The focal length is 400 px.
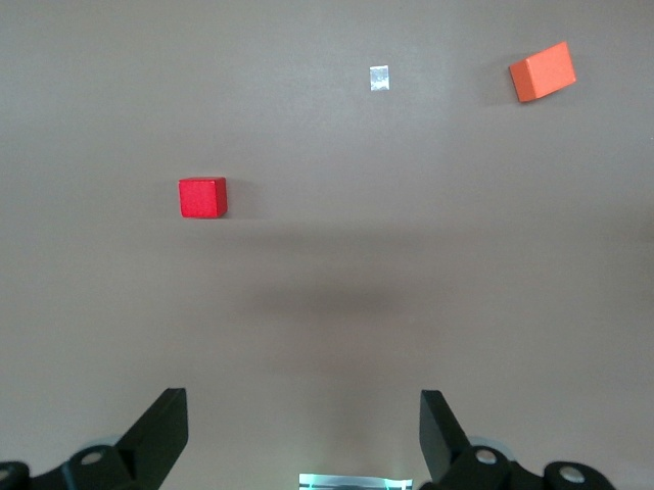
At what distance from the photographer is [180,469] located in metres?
0.68

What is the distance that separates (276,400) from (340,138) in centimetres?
42.3

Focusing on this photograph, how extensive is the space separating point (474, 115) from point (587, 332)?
37.4 centimetres

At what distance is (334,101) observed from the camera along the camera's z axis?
1.727 ft

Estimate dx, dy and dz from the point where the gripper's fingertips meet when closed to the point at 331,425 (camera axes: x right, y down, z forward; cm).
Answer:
(1.3, 22.9, 48.8)

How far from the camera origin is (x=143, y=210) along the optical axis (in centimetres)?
56.9

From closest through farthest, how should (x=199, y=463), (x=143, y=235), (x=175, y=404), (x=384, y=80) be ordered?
(x=175, y=404), (x=384, y=80), (x=143, y=235), (x=199, y=463)

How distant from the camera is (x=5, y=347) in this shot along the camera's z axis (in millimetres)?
627

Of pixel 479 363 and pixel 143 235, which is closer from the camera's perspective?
pixel 143 235

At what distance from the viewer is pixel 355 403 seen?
0.64m

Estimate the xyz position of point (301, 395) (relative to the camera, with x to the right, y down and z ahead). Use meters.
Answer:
(-0.046, 0.237, 0.639)

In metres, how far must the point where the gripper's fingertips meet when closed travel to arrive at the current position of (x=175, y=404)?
0.05

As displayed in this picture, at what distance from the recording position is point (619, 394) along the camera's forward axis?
24.73 inches

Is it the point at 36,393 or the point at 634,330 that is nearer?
the point at 634,330

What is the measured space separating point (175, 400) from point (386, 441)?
602mm

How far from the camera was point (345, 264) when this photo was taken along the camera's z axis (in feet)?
1.91

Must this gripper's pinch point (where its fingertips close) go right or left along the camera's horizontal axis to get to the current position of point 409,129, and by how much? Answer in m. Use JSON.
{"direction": "right", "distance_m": 0.117}

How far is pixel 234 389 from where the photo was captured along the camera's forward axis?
639 millimetres

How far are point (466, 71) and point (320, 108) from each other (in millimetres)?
196

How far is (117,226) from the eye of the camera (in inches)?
22.63

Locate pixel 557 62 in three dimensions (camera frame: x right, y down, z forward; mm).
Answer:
(269, -222, 465)

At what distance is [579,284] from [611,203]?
0.12 meters

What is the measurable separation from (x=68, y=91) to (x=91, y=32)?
83 mm

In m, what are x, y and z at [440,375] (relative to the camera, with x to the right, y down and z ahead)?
(0.175, 0.199, 0.625)

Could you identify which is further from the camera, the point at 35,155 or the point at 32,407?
the point at 32,407

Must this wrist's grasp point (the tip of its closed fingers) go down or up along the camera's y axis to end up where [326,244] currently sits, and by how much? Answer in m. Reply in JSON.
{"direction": "up", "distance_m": 0.069}

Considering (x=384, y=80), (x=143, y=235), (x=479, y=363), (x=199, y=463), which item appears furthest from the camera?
(x=199, y=463)
